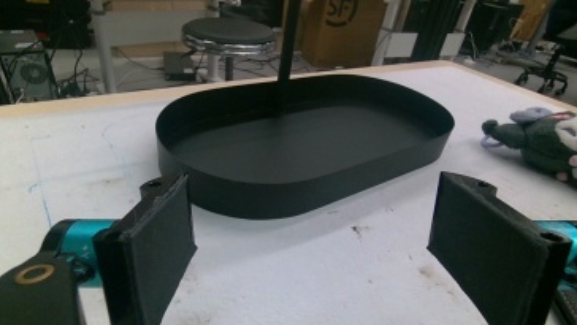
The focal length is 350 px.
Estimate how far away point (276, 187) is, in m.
0.218
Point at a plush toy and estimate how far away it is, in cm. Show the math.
Location: (565, 146)
Edges: (546, 172), (572, 113)
Span in pixels = √((572 − 546)² + (172 − 113)²) = 64 px
Physical span ≈ 6.0 cm
Distance = focal length × physical span / span in pixels = 350 × 6.0 / 64 = 32.8 cm
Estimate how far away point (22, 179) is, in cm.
23.5
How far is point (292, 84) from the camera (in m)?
0.371
